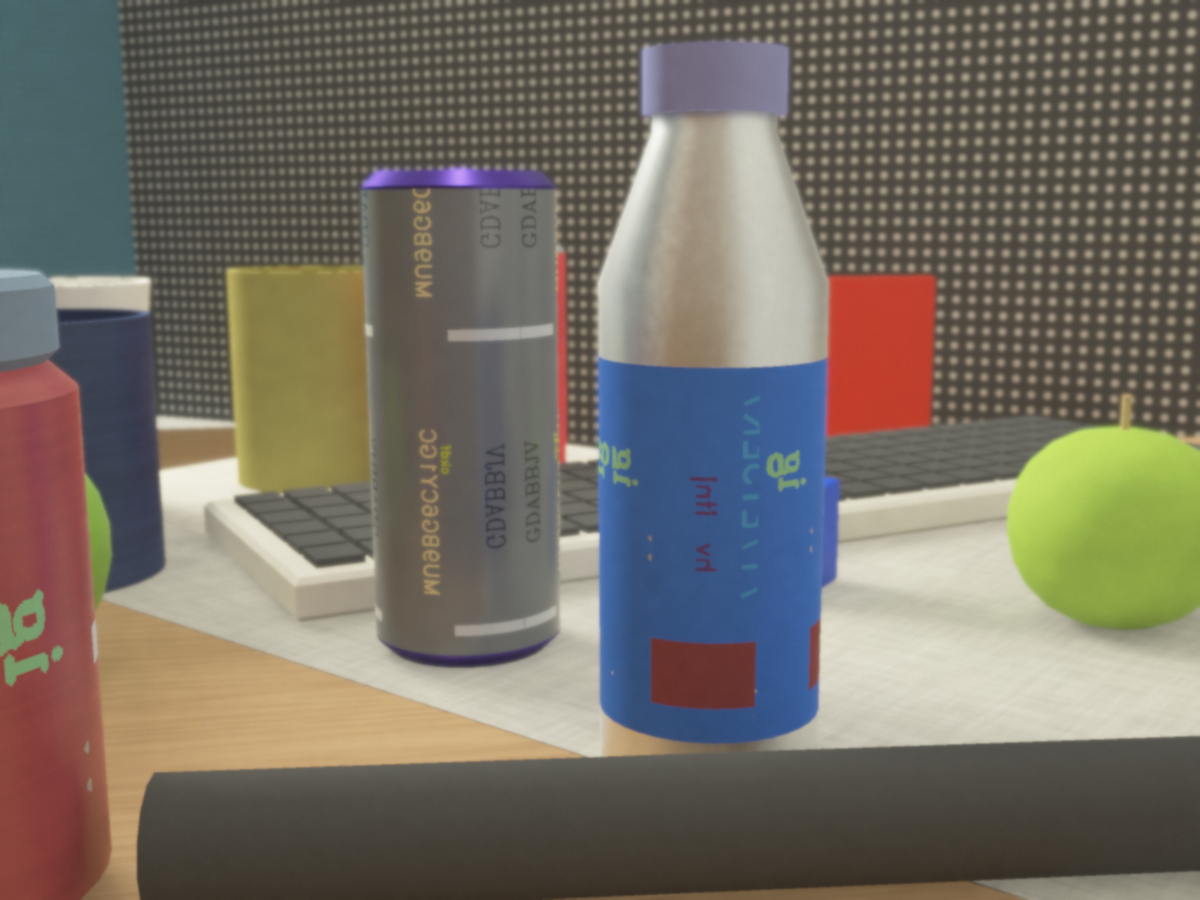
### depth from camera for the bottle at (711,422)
0.268 m

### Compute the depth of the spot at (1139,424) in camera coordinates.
3.602 m

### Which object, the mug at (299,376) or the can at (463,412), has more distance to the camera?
The mug

